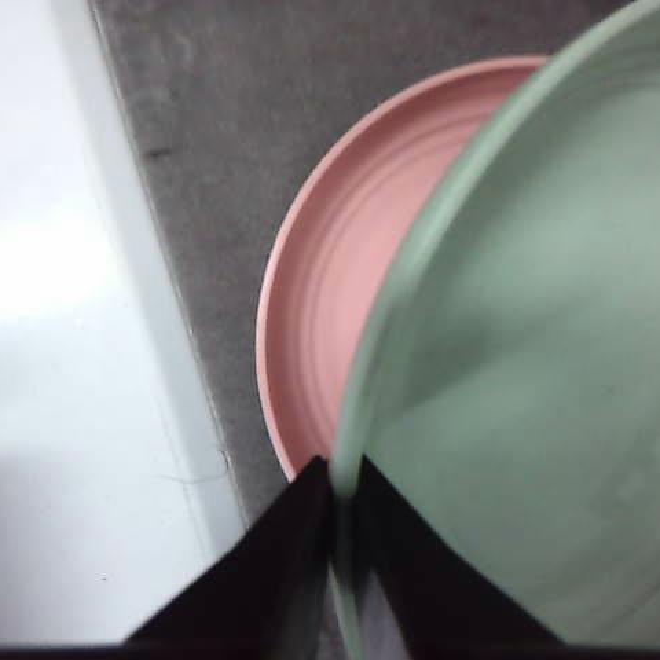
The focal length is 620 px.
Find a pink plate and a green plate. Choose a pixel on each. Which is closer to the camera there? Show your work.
Pink plate: at (358, 202), depth ≈ 23.5 cm
Green plate: at (556, 388), depth ≈ 16.4 cm
Depths: 16.4 < 23.5
Closer: green plate
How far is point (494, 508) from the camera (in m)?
0.164
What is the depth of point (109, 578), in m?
0.240
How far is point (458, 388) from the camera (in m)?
0.144
